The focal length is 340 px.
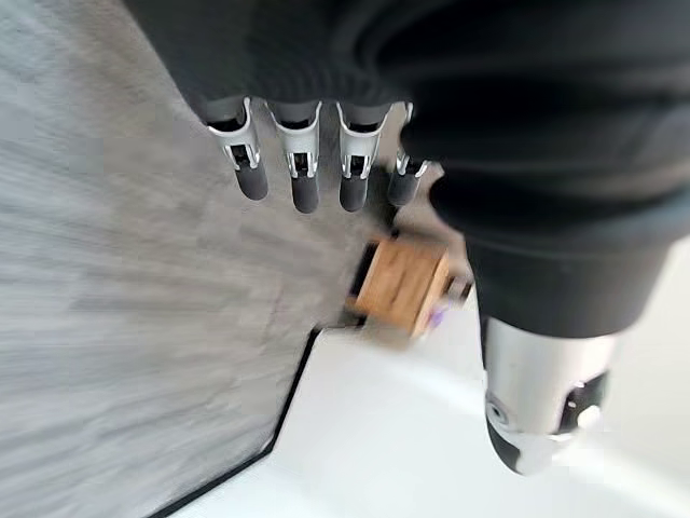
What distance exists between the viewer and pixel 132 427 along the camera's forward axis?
91.8cm

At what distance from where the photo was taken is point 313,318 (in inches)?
62.26

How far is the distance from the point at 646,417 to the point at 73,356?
6.633 feet

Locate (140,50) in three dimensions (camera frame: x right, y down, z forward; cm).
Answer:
(-38.5, -41.2, 62.1)

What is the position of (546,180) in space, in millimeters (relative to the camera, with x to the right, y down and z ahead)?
(37, -18, 65)

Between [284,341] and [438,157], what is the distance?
4.644 ft

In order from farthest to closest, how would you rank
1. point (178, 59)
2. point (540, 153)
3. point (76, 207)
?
point (76, 207), point (178, 59), point (540, 153)

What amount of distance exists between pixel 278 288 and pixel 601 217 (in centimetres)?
123.8

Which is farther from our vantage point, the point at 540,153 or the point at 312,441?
the point at 312,441

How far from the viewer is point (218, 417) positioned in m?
1.225

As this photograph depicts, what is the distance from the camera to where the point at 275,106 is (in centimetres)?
11.8

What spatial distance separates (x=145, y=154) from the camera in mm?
695

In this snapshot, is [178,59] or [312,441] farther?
[312,441]

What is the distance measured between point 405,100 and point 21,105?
71.5cm

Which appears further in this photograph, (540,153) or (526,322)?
(526,322)

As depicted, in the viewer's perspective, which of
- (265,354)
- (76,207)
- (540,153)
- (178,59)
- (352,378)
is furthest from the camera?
(352,378)

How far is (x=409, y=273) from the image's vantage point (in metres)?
1.725

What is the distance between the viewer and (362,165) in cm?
15.2

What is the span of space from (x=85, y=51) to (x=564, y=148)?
0.771 metres

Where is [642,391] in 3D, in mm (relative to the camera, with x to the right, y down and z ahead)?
(1253, 495, 1467)

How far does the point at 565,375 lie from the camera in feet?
0.310

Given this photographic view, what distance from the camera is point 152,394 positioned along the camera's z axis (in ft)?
3.073

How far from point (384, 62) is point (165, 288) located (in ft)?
3.014
